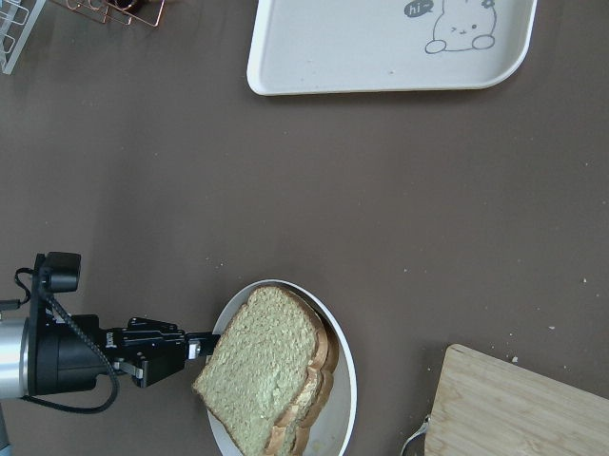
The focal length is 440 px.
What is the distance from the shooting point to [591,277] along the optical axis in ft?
1.00

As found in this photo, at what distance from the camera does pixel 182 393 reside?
567 millimetres

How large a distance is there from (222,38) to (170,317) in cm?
37.9

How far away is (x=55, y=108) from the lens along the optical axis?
88.4 centimetres

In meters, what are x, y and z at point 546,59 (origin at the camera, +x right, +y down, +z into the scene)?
(0.183, -0.127, 0.333)

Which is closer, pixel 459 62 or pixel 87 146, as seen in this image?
pixel 459 62

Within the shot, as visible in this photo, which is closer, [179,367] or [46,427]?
[179,367]

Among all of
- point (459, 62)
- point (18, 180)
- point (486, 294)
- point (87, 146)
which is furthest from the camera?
point (18, 180)

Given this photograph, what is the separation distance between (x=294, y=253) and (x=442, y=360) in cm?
18.4

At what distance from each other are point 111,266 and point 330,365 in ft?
1.48

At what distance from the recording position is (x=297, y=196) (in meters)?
0.47

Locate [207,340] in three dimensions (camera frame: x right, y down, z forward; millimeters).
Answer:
(-104, 122, 469)

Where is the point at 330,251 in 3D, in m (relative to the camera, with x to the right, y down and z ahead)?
(0.025, 0.025, 0.443)

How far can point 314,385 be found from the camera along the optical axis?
1.294 ft

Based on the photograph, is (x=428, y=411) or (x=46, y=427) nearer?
(x=428, y=411)

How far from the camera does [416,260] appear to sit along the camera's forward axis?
0.39 meters

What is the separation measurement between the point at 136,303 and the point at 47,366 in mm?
276

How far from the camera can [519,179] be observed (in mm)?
339

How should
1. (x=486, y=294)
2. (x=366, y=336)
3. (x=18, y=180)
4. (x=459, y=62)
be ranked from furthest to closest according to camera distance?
1. (x=18, y=180)
2. (x=366, y=336)
3. (x=459, y=62)
4. (x=486, y=294)

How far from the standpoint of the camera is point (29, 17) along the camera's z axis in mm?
1000

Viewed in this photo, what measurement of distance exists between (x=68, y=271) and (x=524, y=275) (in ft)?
1.25

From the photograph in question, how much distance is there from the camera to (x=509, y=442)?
1.030ft

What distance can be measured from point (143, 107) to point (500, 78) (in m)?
0.53
